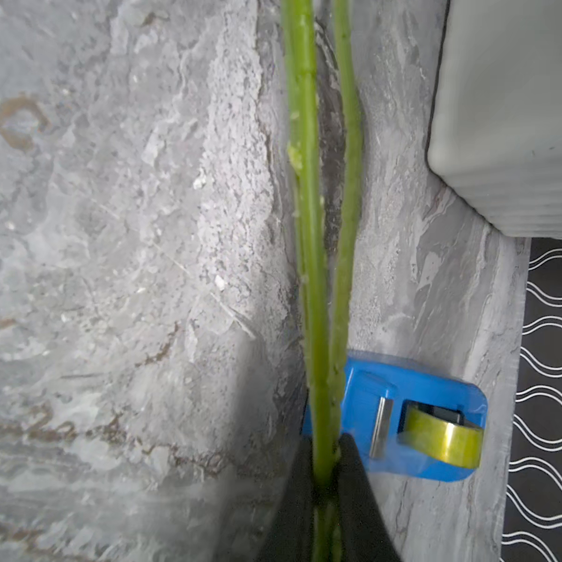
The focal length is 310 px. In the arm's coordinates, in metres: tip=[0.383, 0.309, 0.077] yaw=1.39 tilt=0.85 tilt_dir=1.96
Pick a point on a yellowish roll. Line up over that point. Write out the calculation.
Yellowish roll: at (450, 441)
Where the gripper would land: (230, 389)
Offset right in the picture ≈ 0.094 m
Offset up in the picture ≈ -0.034 m
Picture right, in the arm's axes = (cos(yaw), sin(yaw)) = (cos(1.39), sin(1.39)) = (0.180, 0.984)
Picture up, in the arm's axes = (-sin(yaw), cos(yaw)) = (-0.984, 0.180)
Move = offset right × picture right + offset up × picture up = 0.094 × (0.180, 0.984) + (-0.034) × (-0.984, 0.180) = (0.050, 0.086) m
Target = tip + move = (0.383, 0.309) + (0.050, 0.086) = (0.433, 0.395) m
Length of the move = √(0.050² + 0.086²) = 0.099 m
Lined up before the move (within 0.02 m)? 0.099 ≥ 0.02, so no
